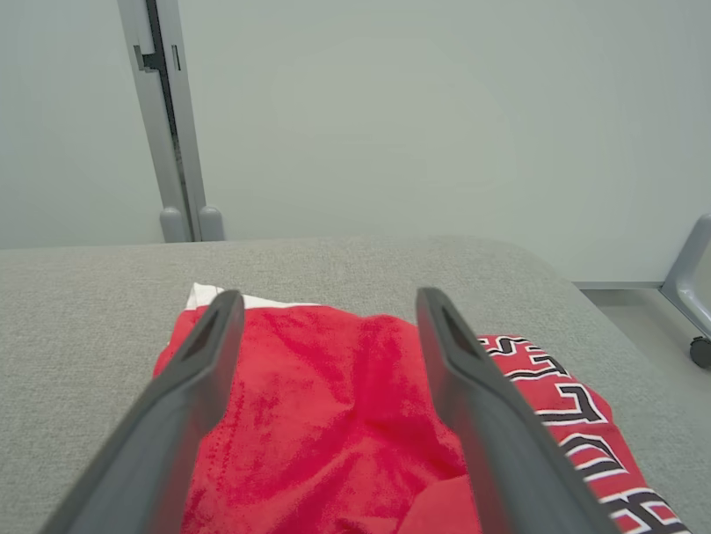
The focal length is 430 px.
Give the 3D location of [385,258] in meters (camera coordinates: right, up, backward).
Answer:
(0.029, 0.008, -0.419)

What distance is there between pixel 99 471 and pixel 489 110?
0.770 m

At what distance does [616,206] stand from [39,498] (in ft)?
3.087

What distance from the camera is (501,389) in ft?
0.262

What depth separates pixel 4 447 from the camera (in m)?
0.216

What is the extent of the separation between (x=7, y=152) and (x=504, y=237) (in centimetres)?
89.9

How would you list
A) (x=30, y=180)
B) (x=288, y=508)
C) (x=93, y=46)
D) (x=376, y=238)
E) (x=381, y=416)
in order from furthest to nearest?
(x=30, y=180) > (x=93, y=46) > (x=376, y=238) > (x=381, y=416) > (x=288, y=508)

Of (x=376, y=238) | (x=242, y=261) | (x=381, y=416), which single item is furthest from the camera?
(x=376, y=238)

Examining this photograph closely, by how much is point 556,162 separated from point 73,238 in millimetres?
885

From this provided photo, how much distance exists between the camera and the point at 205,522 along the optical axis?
0.423 ft

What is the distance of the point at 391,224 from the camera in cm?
82.8

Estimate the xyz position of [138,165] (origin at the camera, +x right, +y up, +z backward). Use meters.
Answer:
(-0.367, 0.171, -0.703)

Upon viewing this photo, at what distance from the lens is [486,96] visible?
0.714 m

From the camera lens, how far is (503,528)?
0.064m

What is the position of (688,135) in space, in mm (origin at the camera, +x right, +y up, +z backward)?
(570, 226, -778)

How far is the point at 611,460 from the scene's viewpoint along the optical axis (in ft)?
0.721

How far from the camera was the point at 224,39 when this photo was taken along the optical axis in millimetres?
624

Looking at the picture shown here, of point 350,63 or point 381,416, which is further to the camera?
point 350,63

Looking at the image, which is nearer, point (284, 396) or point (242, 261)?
point (284, 396)

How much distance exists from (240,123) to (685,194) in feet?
2.675

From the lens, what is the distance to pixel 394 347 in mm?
232

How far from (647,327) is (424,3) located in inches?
30.17

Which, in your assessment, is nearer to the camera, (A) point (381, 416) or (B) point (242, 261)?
(A) point (381, 416)
